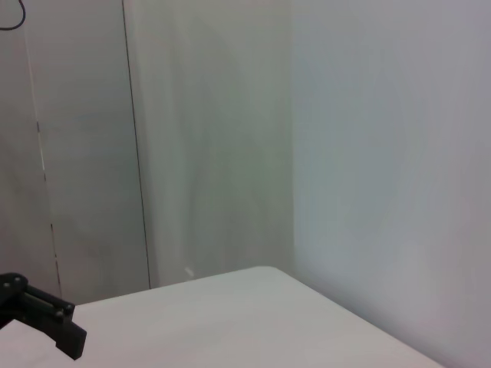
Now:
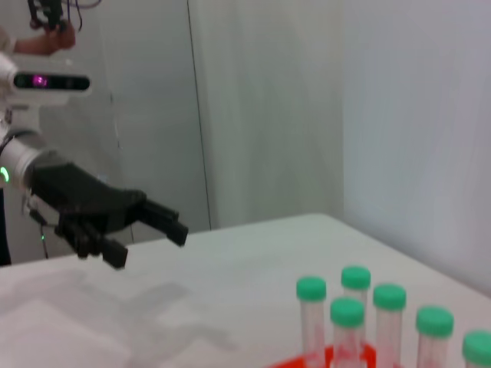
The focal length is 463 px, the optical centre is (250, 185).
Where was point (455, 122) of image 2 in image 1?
[427, 174]
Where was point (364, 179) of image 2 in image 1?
[319, 230]
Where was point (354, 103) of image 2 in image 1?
[308, 145]
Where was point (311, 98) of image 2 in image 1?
[260, 137]
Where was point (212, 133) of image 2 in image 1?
[151, 168]
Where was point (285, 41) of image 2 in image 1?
[231, 73]
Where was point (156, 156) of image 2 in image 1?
[88, 192]
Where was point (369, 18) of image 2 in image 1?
[326, 53]
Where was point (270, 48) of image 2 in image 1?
[216, 81]
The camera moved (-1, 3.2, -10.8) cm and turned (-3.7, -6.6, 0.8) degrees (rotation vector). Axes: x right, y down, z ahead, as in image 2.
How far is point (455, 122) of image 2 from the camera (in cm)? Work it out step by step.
Same point in image 1: (427, 174)
Lens distortion: small
With the camera's turn undone = (427, 174) rotated by (3.7, 6.6, -0.8) degrees = (492, 140)
Disparity in x = 492 - 455 = 37 px
Pixels from centre = 492 - 250 = 242 px
Depth = (focal length * move right - pixels from centre * move ahead) / disparity = (463 * (-1) - 242 * (-10.8)) / 37 = (-463 - (-2613.6)) / 37 = 2150.6 / 37 = 58.1 cm
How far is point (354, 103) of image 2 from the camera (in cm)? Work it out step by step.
Same point in image 1: (308, 145)
Lens distortion: small
With the camera's turn undone = (308, 145) rotated by (3.7, 6.6, -0.8) degrees = (363, 112)
Disparity in x = 363 - 354 = 9 px, too small to triangulate
Estimated depth ~ 76.8 cm
